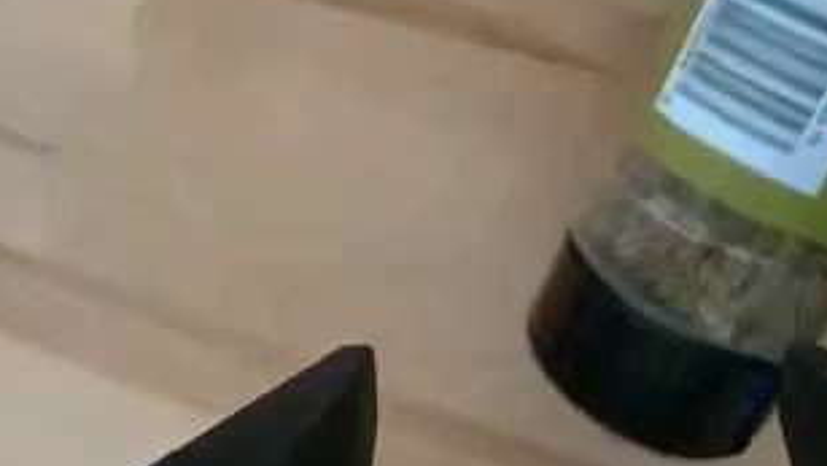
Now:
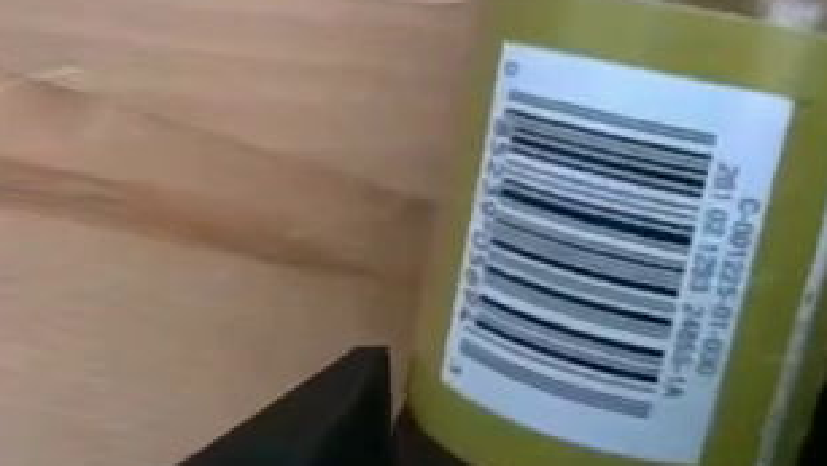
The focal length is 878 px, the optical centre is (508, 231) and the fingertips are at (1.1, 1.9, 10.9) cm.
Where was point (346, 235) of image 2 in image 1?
[592, 41]
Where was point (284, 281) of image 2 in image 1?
[543, 72]
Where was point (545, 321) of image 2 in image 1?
[738, 76]
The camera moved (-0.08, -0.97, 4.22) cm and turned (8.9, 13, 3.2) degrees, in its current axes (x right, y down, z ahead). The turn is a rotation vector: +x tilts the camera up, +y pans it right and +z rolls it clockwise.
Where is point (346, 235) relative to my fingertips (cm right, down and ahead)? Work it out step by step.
Same point in image 1: (592, 41)
Lens distortion: small
Corrected for the turn = (592, 41) rotated by (-8.9, -13, -3.2) degrees = (385, 181)
Parallax in y = 181 - 235 = -54 px
Pixels from centre = 181 - 231 = -50 px
Depth = (focal length * move down - pixels from centre * move ahead) / parallax = (878 * (-0.97) - (-50) * 4.22) / (-54) = (-851.66 - (-211)) / (-54) = -640.66 / (-54) = 11.9 cm
Right of the camera = (x - centre x) * depth / focal length = (346 - 508) * 11.9 / 878 = -2.2 cm
Down from the camera = (y - centre y) * depth / focal length = (235 - 231) * 11.9 / 878 = 0.1 cm
Offset = (right, down, depth) - fingertips = (-2.2, 0.1, 11.9) - (1.1, 1.9, 10.9) = (-3.3, -1.8, 1.0) cm
Is that point where the fingertips would close? no
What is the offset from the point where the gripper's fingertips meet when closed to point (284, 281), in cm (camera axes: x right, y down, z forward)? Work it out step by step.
Same point in image 1: (543, 72)
Lens distortion: small
Corrected for the turn = (543, 72) rotated by (-8.9, -13, -3.2) degrees = (337, 213)
Parallax in y = 213 - 281 = -68 px
Pixels from centre = 213 - 231 = -18 px
Depth = (focal length * move down - pixels from centre * move ahead) / parallax = (878 * (-0.97) - (-18) * 4.22) / (-68) = (-851.66 - (-75.96)) / (-68) = -775.7 / (-68) = 11.4 cm
Right of the camera = (x - centre x) * depth / focal length = (284 - 508) * 11.4 / 878 = -2.9 cm
Down from the camera = (y - centre y) * depth / focal length = (281 - 231) * 11.4 / 878 = 0.6 cm
Offset = (right, down, depth) - fingertips = (-2.9, 0.6, 11.4) - (1.1, 1.9, 10.9) = (-4.0, -1.3, 0.5) cm
Is that point where the fingertips would close? maybe
